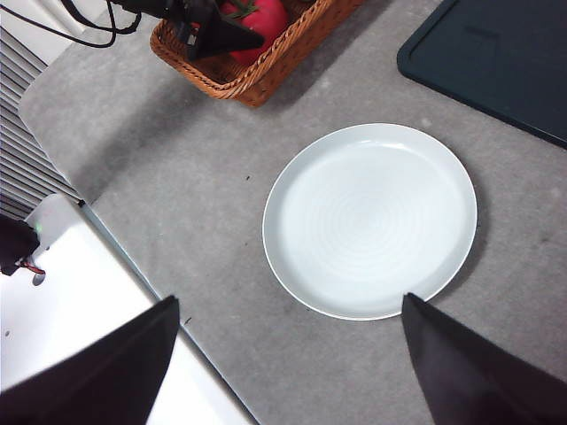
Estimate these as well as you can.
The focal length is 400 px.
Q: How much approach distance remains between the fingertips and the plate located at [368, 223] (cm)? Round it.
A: 23 centimeters
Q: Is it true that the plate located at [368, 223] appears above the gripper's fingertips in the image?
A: yes
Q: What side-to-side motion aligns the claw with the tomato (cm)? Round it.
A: left 3 centimeters
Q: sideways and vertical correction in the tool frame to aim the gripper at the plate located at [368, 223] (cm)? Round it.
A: right 7 centimeters, then down 7 centimeters
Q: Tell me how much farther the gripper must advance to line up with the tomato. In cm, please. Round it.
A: 37 centimeters
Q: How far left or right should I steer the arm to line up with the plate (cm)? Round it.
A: right 7 centimeters
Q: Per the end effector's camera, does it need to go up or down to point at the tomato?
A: up
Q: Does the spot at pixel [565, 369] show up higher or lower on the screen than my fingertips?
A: lower
